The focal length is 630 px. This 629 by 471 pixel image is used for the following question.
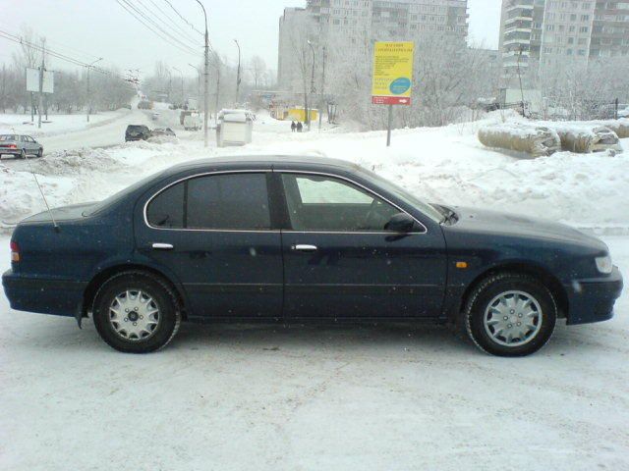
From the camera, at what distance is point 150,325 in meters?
4.87

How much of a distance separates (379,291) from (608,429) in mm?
1802

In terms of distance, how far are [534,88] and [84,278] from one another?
204ft

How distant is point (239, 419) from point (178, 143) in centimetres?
3278

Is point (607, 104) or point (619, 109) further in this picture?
point (619, 109)

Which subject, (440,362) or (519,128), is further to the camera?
(519,128)

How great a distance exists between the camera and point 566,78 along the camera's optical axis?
4638 cm

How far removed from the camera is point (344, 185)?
16.3ft

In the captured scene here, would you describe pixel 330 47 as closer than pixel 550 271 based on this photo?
No

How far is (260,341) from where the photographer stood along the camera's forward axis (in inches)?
206

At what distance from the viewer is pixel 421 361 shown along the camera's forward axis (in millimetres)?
4762

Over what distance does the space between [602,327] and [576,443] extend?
231 cm

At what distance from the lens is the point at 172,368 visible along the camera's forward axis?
15.2 feet

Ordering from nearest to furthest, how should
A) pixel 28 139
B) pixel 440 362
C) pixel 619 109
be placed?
pixel 440 362
pixel 28 139
pixel 619 109

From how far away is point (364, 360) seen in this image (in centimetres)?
478

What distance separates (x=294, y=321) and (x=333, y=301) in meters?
0.36

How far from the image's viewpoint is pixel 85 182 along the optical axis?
1459 centimetres

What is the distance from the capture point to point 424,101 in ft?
153

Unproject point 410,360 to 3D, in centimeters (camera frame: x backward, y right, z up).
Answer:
(-479, 73, -96)

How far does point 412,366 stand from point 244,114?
34.4m

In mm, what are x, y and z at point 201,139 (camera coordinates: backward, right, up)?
(-45750, -8235, 7012)

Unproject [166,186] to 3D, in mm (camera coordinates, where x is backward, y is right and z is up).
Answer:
(-4938, -1168, 384)

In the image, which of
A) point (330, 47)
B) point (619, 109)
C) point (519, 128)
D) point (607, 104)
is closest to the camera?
point (519, 128)
